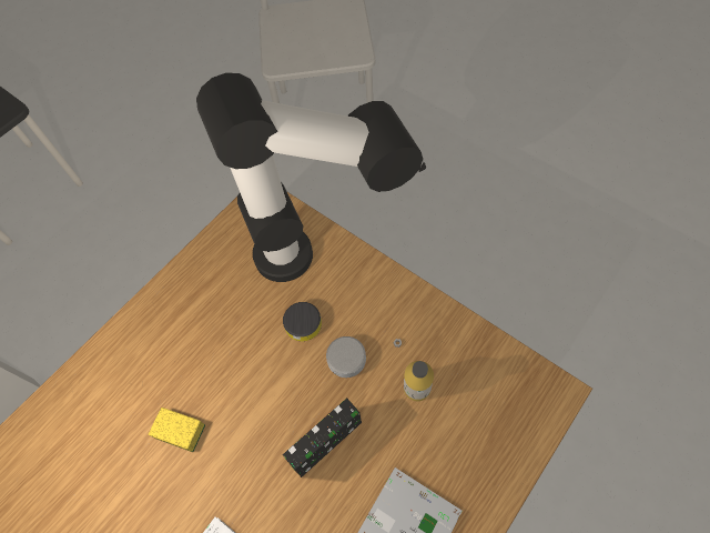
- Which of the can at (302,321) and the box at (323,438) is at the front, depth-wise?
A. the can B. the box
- B.
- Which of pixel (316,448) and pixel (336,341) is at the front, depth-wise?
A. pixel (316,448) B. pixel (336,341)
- A.
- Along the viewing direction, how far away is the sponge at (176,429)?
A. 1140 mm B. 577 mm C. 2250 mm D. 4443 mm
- A.
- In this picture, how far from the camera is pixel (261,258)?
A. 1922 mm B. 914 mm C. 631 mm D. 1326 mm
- D.
